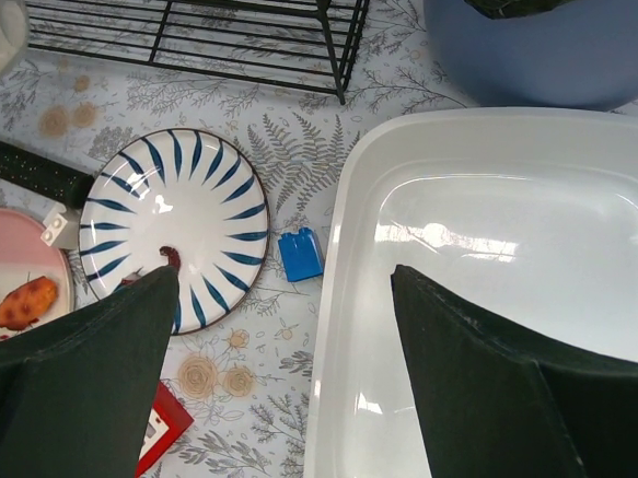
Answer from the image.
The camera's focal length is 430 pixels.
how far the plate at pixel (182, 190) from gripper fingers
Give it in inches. 12.0 inches away.
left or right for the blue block Going by the photo, right.
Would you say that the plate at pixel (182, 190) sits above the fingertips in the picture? Yes.
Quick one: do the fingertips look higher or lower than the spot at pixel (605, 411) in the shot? In the shot, the fingertips appear higher than the spot at pixel (605, 411).
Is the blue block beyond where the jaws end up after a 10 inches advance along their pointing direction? no
